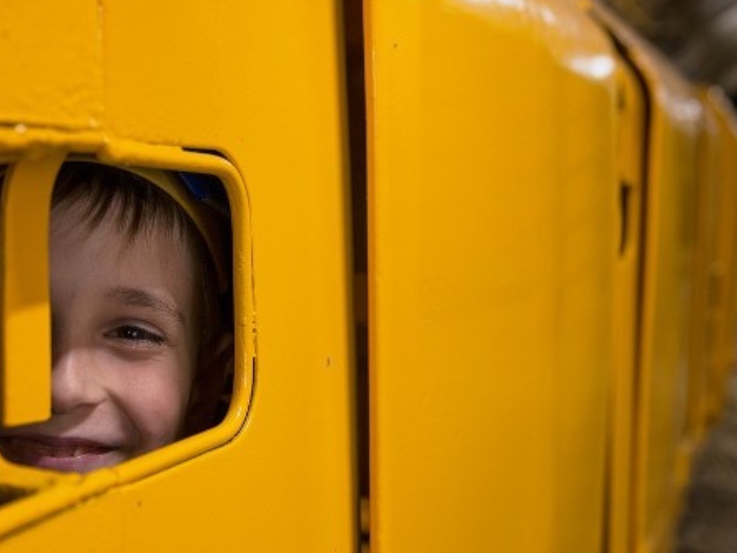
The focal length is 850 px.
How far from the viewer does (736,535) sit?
5297mm

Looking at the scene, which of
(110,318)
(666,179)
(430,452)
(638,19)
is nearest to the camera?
(110,318)

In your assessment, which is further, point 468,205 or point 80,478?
point 468,205

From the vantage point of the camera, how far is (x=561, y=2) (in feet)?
6.02

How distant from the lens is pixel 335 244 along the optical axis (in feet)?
3.28

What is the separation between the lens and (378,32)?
96 cm

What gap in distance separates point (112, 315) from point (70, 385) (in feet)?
0.29

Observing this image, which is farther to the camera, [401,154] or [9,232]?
[401,154]

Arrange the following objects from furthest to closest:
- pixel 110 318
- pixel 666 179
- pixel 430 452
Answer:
pixel 666 179, pixel 430 452, pixel 110 318

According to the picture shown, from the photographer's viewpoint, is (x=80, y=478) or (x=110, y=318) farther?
(x=110, y=318)

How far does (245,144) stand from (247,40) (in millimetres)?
102

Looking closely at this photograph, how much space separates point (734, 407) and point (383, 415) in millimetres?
8369

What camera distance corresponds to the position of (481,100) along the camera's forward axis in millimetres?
1254

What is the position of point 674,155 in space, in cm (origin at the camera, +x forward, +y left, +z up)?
(309, -110, 43)

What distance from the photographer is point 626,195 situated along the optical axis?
2.52 m

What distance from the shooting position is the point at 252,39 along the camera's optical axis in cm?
85

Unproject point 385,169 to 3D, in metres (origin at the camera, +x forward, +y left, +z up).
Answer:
(1.00, -0.02, 0.12)

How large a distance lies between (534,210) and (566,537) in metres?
0.81

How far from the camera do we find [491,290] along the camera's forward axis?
4.38 feet

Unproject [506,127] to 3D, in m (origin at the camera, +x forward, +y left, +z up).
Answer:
(1.37, -0.22, 0.24)

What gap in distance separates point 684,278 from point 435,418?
3024 mm

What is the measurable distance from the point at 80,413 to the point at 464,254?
57 cm

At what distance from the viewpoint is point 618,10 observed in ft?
26.4
